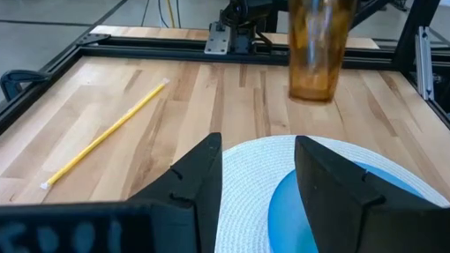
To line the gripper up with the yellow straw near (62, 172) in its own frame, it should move 9 in left and 7 in down.
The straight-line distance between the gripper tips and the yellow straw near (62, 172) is 14 in.
